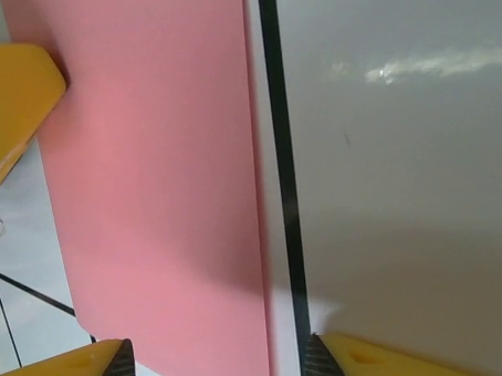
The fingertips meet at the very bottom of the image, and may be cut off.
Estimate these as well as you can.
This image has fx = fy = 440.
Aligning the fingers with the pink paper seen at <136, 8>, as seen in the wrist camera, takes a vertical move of 0.067 m up.
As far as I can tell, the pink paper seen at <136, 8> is 0.101 m from the camera.
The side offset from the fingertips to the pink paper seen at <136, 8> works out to 0.020 m left.
